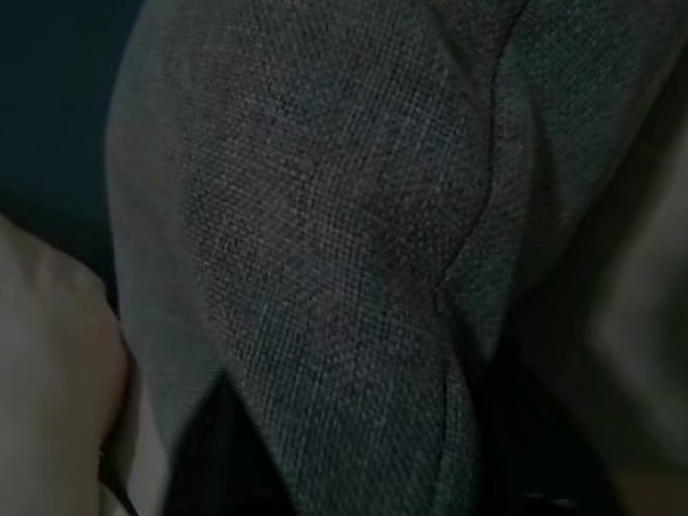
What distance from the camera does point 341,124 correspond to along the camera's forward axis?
0.239ft

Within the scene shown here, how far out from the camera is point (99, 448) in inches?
17.29

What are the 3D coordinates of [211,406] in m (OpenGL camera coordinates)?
(-0.017, -0.018, -0.071)

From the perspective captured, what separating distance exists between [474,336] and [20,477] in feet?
1.322

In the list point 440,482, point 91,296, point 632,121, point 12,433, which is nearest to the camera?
point 440,482

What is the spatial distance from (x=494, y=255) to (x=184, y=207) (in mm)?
42

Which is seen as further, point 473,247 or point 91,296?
point 91,296

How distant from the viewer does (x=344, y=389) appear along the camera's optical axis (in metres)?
0.065

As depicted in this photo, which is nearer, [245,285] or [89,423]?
[245,285]

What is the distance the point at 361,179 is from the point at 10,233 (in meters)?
0.583

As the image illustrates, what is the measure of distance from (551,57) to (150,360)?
11.2 centimetres

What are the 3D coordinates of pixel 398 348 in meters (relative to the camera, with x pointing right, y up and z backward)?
(0.006, -0.010, -0.065)

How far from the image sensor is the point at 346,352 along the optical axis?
6.5 centimetres

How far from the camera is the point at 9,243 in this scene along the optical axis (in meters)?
0.536

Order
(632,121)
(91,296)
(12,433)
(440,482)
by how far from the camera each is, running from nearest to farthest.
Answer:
(440,482) → (632,121) → (12,433) → (91,296)

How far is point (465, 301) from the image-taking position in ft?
0.244

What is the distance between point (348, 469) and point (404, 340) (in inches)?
0.60

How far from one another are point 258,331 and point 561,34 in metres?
0.059

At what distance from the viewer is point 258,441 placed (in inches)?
2.61

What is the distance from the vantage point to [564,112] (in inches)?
3.30

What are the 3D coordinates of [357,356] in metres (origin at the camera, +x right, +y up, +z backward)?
(0.001, -0.011, -0.065)

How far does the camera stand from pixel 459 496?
6.3 cm

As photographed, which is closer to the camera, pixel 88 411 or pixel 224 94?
pixel 224 94
